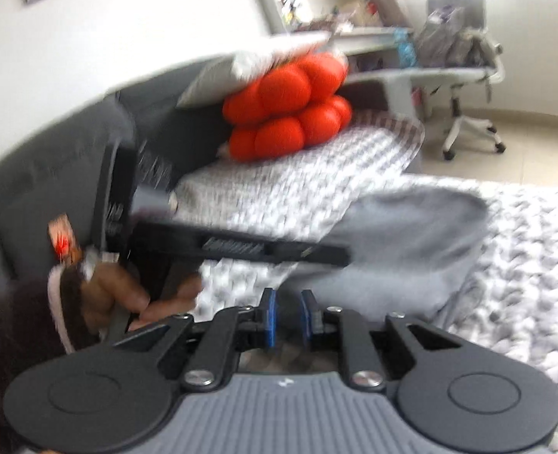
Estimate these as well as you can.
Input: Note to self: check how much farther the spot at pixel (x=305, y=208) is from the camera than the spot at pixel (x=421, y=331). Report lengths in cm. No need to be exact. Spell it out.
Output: thirty-four centimetres
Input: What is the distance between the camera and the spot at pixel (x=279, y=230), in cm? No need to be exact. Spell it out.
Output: thirty-nine centimetres
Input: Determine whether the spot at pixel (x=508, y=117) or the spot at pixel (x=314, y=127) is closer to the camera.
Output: the spot at pixel (x=314, y=127)
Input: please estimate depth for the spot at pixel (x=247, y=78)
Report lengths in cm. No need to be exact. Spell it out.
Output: sixty-five centimetres
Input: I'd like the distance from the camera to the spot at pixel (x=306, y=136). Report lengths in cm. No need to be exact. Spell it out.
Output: seventy centimetres
